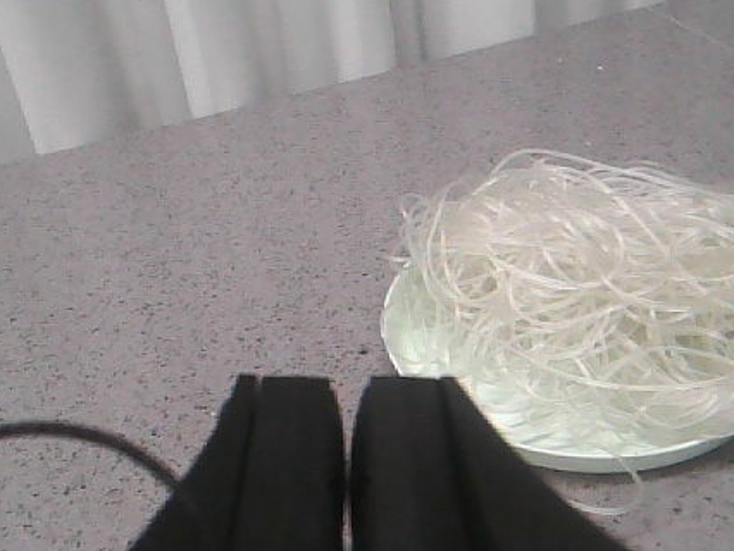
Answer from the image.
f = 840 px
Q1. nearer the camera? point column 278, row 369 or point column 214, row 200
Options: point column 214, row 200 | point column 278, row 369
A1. point column 278, row 369

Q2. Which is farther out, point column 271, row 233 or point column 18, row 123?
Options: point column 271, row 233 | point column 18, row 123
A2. point column 18, row 123

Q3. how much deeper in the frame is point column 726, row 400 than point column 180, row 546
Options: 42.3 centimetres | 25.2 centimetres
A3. 25.2 centimetres

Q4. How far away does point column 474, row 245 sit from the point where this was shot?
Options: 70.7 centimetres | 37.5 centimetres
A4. 37.5 centimetres

